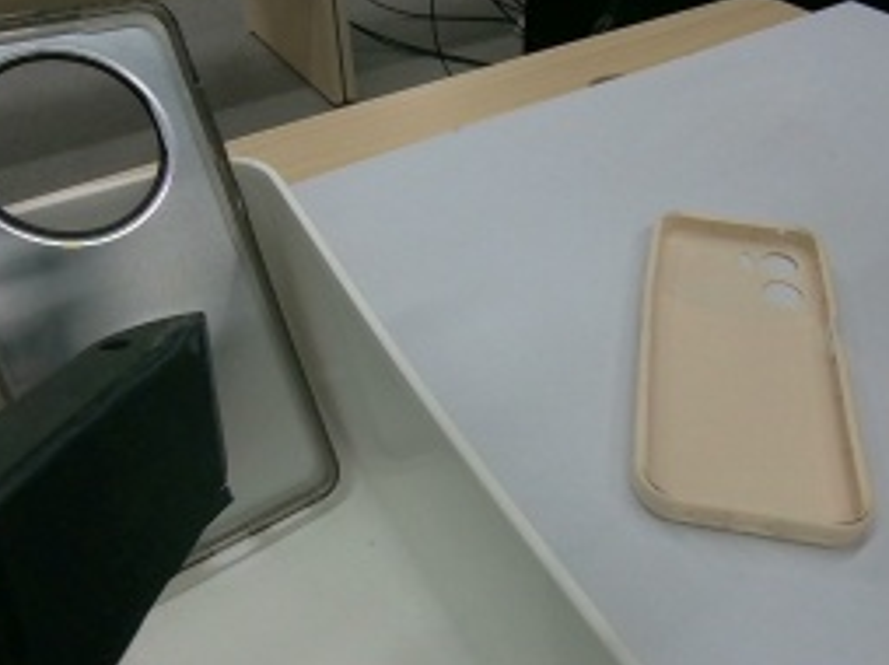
width across the beige phone case: 0.08 m.
